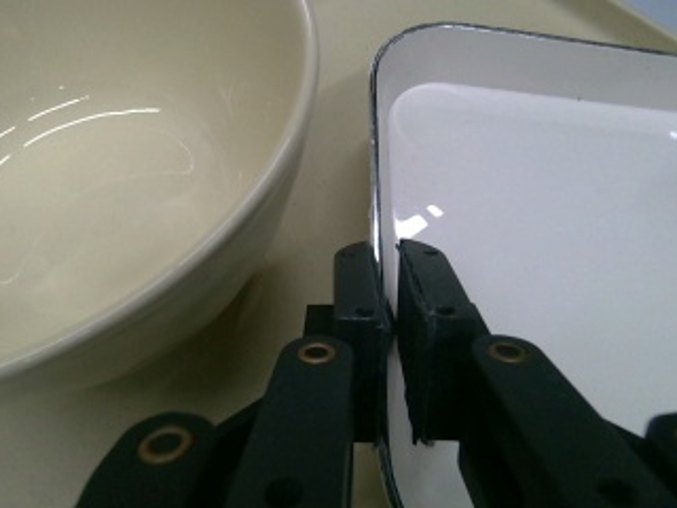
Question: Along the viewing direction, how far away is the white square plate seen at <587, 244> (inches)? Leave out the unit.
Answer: 5.1

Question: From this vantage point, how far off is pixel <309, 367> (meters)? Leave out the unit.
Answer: 0.067

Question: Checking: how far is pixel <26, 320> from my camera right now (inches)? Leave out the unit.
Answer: 4.9

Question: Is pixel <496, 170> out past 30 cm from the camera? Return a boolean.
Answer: false

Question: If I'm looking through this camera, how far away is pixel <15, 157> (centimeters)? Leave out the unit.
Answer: 14.9

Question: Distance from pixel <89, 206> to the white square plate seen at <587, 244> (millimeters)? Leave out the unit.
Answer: 149

